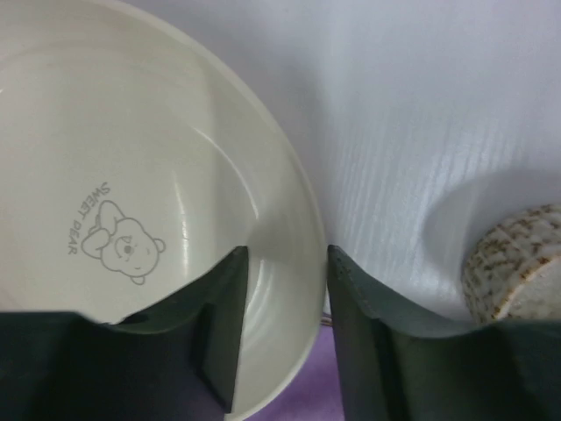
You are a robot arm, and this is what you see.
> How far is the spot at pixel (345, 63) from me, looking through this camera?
4.9 inches
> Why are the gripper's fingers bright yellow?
They aren't; they're black.
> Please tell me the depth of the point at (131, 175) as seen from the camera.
5.6 inches
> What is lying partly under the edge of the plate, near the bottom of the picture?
Something flat and purple.
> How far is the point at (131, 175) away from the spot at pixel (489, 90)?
5.5 inches
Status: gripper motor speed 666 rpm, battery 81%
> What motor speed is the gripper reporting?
The gripper motor speed is reported as 666 rpm.
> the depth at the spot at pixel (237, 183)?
5.5 inches
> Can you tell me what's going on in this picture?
A dark two-fingered gripper is at the rim of a cream plate with a small cartoon animal on it, with something purple beneath the plate and a speckled round object off to the right, all on a pale surface.
